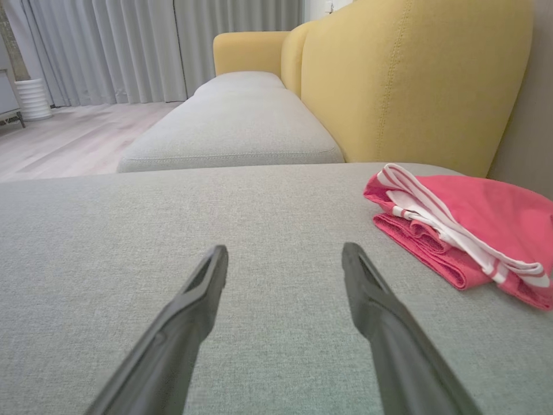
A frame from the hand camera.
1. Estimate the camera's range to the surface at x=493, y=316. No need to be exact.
8 inches
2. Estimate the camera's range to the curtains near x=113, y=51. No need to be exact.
133 inches
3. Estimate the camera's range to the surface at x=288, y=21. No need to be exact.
135 inches
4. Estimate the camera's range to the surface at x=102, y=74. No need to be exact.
137 inches
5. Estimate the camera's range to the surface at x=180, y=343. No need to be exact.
3 inches
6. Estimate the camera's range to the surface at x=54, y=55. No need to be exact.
131 inches
